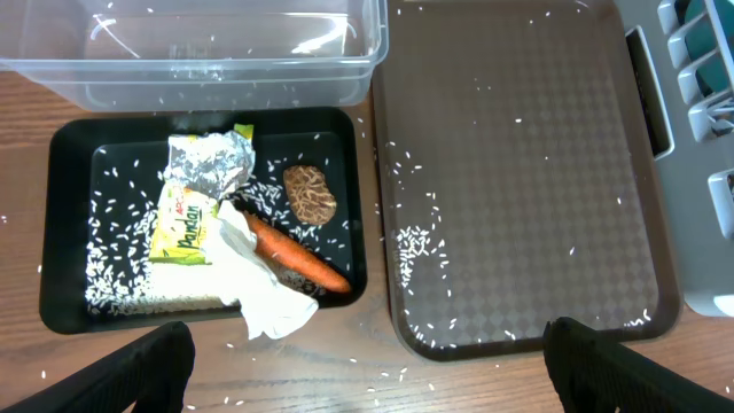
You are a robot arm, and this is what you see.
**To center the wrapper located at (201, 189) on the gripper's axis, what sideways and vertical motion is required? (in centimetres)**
16 cm left; 7 cm down

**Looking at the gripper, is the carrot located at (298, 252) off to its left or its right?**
left

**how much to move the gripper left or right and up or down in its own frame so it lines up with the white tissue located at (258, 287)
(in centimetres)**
9 cm left; 11 cm down

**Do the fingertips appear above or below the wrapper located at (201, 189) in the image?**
below

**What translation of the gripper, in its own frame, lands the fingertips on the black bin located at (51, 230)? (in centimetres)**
28 cm left; 9 cm down; 21 cm forward

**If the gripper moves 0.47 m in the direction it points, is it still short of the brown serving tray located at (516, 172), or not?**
no

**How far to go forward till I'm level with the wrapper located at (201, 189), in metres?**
0.25 m

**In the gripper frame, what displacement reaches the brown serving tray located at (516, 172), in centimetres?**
16 cm right; 7 cm down; 30 cm forward

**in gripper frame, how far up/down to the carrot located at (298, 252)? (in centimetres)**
12 cm down

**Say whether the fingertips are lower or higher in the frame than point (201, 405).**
higher

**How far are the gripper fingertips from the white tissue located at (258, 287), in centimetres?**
22 cm

